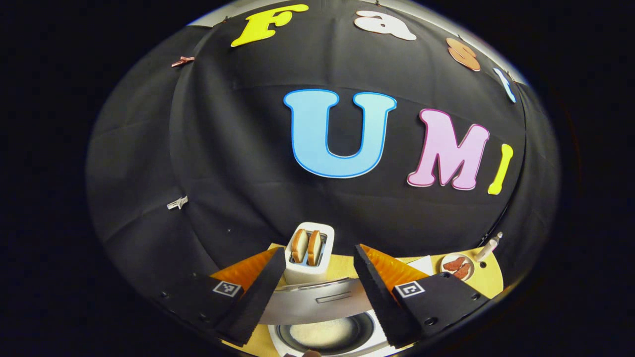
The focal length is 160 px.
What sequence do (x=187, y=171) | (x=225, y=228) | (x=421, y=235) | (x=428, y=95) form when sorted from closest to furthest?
1. (x=428, y=95)
2. (x=187, y=171)
3. (x=421, y=235)
4. (x=225, y=228)

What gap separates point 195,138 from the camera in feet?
1.521

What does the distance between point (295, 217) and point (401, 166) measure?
16.49 inches

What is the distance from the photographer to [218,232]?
0.600 m

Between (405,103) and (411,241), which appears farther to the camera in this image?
(411,241)

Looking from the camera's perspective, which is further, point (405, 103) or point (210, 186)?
point (210, 186)

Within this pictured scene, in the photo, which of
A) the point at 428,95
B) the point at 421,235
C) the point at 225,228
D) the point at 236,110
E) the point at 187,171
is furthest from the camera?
the point at 225,228

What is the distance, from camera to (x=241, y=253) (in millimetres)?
657

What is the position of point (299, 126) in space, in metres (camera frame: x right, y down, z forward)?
(-0.053, -0.190, 0.447)

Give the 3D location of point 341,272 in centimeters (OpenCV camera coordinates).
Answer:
(8.7, 37.7, 48.9)

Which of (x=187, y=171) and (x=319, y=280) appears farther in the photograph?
(x=187, y=171)

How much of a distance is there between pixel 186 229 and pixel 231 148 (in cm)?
48.6

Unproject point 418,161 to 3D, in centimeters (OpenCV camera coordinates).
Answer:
(32.7, -7.5, 43.1)

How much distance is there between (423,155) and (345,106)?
0.300m

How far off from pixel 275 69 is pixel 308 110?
20.7 cm

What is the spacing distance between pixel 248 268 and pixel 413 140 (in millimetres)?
515

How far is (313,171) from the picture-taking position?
497 millimetres

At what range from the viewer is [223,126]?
1.488 ft

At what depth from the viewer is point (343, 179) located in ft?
1.629

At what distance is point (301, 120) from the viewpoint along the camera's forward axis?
1.439 feet

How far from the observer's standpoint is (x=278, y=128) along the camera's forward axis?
1.508 feet

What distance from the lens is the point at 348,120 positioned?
416 mm

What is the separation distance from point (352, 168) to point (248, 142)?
356 mm
